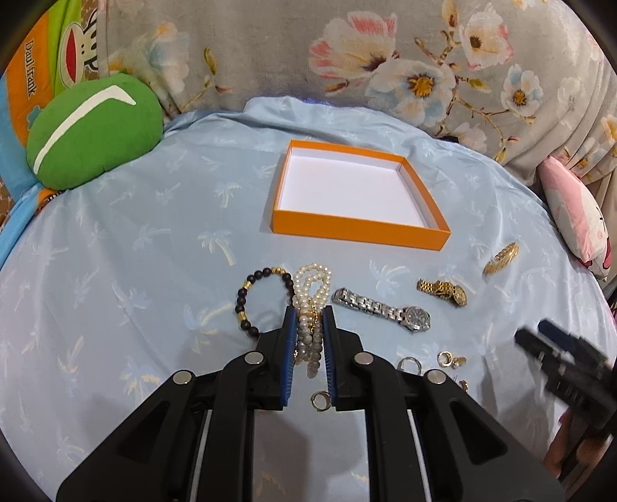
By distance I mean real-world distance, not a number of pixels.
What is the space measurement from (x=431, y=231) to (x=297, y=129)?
0.324m

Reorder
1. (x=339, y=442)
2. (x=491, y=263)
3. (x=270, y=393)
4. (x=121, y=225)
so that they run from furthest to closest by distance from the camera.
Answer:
1. (x=491, y=263)
2. (x=121, y=225)
3. (x=339, y=442)
4. (x=270, y=393)

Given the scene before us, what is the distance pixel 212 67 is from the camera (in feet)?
1.225

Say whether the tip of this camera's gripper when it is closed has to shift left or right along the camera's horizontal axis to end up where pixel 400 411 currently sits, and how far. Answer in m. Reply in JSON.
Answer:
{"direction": "right", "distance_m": 0.025}

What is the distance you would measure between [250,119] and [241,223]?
291 mm

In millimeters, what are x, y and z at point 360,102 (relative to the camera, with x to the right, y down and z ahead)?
(122, -346, 467)

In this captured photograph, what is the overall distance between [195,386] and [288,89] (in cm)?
55.9

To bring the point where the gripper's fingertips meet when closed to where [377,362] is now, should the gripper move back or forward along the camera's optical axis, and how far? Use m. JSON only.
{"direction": "back", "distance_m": 0.059}

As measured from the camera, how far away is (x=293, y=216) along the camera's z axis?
0.237 metres

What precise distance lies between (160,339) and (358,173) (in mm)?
353

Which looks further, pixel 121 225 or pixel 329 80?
pixel 329 80

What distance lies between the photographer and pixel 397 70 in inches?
15.05

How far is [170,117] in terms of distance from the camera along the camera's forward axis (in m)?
0.460

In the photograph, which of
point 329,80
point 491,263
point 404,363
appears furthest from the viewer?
point 329,80

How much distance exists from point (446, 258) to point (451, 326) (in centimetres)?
9.8

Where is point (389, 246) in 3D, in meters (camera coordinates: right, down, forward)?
(0.092, -0.004, 0.258)

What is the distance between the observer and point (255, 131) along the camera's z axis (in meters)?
0.421

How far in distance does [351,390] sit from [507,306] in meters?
0.276

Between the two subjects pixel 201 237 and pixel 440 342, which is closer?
pixel 440 342

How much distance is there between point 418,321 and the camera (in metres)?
0.185

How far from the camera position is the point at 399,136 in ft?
1.437

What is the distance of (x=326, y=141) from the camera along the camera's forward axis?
42.2cm

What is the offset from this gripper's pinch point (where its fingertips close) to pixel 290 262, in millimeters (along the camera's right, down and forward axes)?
(-17, -24, 96)

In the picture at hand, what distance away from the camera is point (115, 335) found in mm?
142

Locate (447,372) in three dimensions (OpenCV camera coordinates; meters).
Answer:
(0.119, 0.104, 0.158)

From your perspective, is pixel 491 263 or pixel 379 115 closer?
pixel 491 263

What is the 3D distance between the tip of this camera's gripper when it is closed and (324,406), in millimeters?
73
